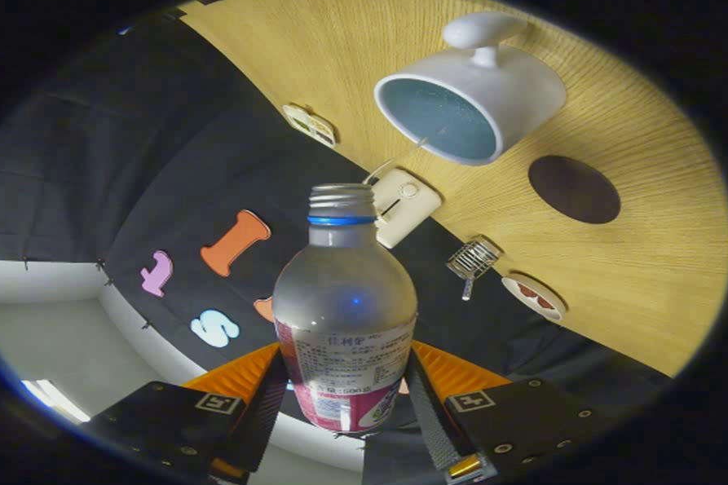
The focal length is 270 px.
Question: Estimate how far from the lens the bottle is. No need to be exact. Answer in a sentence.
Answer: It's 0.10 m away.

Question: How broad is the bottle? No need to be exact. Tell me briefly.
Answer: 0.06 m wide.

